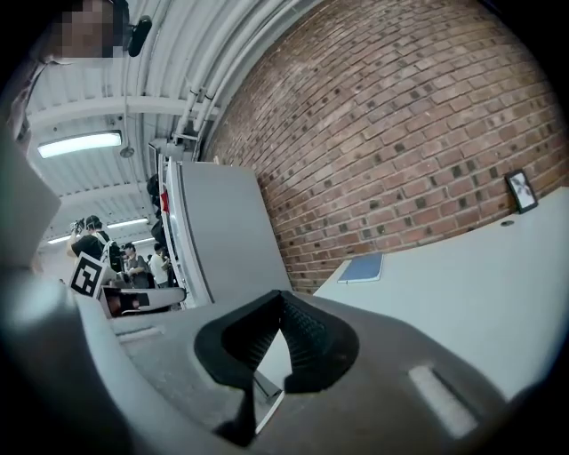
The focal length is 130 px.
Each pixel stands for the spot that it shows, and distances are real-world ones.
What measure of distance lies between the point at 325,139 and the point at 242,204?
0.583 metres

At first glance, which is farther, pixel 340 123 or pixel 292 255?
pixel 292 255

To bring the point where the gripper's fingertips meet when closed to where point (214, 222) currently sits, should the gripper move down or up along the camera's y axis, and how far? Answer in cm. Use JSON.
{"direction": "up", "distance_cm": 6.9}

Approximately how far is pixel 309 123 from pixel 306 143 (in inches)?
4.73

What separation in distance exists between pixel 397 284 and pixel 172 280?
4.152 feet

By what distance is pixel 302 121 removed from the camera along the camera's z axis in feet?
2.142

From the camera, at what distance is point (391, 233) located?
479mm

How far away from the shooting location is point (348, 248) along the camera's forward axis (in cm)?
62.5

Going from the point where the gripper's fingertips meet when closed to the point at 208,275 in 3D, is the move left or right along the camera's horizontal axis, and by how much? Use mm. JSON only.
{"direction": "left", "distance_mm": 322}

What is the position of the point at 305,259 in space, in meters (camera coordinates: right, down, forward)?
(0.150, 0.216, 0.829)

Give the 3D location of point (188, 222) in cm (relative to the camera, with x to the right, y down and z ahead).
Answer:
(-43.0, -1.5, 54.5)

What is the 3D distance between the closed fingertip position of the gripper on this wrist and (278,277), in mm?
756

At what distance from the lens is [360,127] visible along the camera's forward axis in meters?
0.472

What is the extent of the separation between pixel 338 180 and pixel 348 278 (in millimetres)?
443

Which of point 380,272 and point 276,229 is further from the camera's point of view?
point 276,229

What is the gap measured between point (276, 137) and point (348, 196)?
62.1 cm

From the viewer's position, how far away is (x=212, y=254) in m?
0.584

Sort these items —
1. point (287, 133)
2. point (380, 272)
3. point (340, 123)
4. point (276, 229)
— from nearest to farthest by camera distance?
1. point (380, 272)
2. point (340, 123)
3. point (287, 133)
4. point (276, 229)

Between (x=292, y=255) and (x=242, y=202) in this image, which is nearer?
(x=242, y=202)

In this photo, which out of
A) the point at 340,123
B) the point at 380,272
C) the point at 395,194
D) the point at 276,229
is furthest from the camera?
the point at 276,229

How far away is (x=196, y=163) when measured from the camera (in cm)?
63.4

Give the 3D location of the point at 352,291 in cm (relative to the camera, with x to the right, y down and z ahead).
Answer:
(21.2, 19.9, 35.2)

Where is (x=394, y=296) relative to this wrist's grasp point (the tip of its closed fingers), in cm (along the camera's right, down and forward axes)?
(28.2, 12.0, 14.3)

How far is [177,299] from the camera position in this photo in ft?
0.550

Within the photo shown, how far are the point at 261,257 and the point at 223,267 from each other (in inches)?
9.26

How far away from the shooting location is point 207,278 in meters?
0.534

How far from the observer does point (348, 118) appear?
492 millimetres
